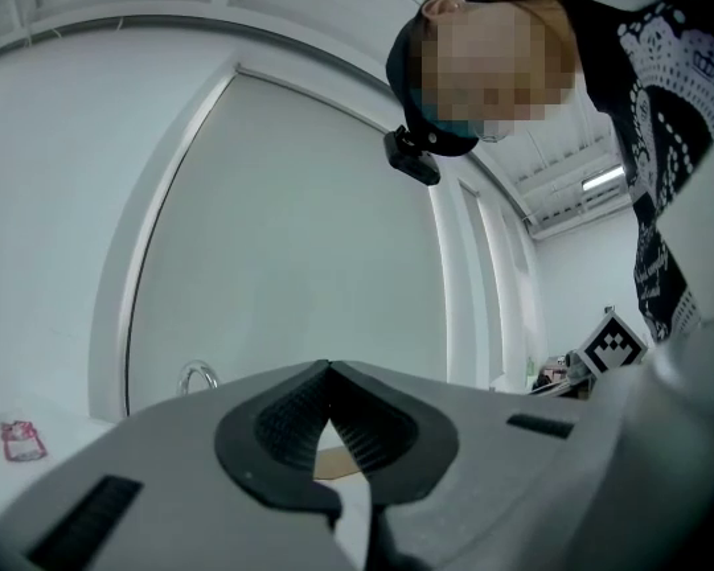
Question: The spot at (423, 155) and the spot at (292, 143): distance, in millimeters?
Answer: 895 mm

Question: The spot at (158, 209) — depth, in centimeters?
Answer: 46.8 cm

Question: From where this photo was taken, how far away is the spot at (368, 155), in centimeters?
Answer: 114.5 cm

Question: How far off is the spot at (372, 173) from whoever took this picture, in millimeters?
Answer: 1125 mm

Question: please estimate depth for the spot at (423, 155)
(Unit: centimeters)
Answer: 26.2 cm

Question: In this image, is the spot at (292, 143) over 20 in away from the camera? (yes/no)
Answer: yes

